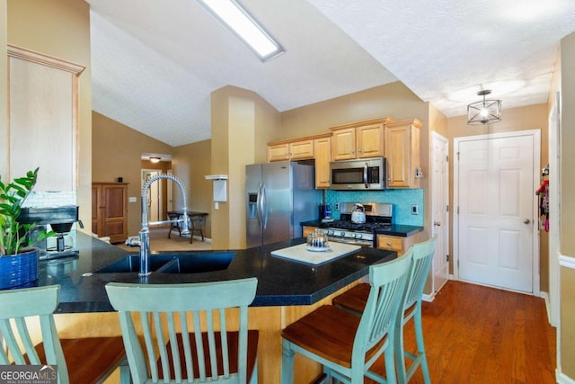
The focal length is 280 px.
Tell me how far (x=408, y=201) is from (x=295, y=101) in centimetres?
242

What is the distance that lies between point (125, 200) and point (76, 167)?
571 centimetres

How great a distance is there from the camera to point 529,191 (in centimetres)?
349

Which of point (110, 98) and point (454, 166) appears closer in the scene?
point (454, 166)

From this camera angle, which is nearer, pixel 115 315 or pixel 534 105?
pixel 115 315

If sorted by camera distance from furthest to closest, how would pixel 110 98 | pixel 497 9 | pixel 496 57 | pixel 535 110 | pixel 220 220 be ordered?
pixel 110 98
pixel 220 220
pixel 535 110
pixel 496 57
pixel 497 9

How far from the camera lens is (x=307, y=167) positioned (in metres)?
4.14

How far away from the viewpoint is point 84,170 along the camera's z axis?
338 cm

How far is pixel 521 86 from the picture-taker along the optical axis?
288 cm

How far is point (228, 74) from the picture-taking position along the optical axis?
168 inches

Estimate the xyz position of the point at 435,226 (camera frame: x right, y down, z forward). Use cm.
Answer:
(187, 43, 354)

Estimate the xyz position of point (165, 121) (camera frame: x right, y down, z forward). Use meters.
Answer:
(-3.05, -1.75, 6.99)

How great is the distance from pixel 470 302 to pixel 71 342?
3.81 meters

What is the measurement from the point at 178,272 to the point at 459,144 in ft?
13.1

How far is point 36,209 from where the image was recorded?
81.1 inches

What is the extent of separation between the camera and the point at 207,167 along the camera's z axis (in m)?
7.57

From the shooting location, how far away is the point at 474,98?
322cm

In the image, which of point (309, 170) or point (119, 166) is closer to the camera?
point (309, 170)

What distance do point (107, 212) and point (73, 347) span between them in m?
6.99

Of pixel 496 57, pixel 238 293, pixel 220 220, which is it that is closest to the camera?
pixel 238 293

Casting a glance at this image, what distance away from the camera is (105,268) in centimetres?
155

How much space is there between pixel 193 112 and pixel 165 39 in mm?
2328

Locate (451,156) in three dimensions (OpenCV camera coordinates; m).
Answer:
(2.36, -0.52, 4.02)
